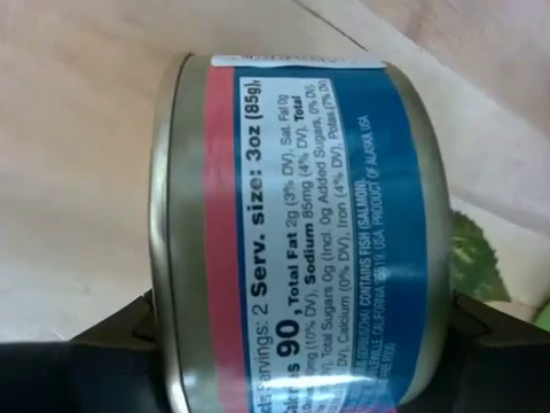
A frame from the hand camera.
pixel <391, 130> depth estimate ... 6.7 centimeters
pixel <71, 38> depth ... 10.1 centimeters
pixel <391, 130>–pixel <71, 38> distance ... 9.1 centimeters
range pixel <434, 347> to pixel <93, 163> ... 10.7 centimeters
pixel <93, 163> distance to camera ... 11.7 centimeters
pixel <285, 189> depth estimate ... 6.2 centimeters
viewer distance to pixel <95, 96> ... 10.9 centimeters
